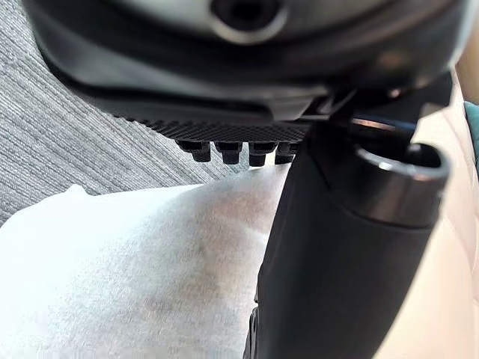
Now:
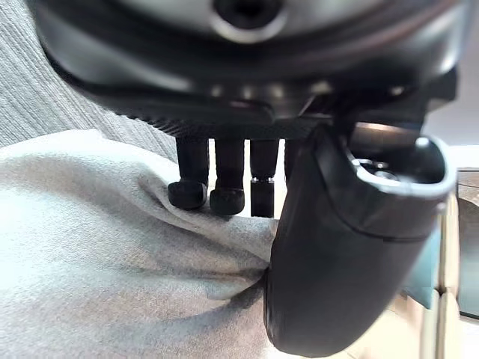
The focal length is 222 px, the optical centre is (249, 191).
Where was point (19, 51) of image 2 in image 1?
[46, 85]
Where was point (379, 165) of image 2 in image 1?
moved
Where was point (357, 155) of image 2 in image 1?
moved
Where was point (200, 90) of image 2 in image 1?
on the gripper
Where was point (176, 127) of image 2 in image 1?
on the gripper
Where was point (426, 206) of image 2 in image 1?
on the gripper
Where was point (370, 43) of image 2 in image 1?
on the gripper
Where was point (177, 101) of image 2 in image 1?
on the gripper
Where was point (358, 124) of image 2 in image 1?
moved
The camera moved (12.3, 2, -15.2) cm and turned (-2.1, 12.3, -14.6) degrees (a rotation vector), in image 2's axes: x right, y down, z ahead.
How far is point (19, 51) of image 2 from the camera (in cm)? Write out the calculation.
Same point in image 1: (46, 85)
Lens distortion: too large to triangulate
Depth by eye ~ 40.0 cm
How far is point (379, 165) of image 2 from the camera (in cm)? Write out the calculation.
Same point in image 1: it moved, so can't triangulate
Depth by eye ~ 5.2 cm
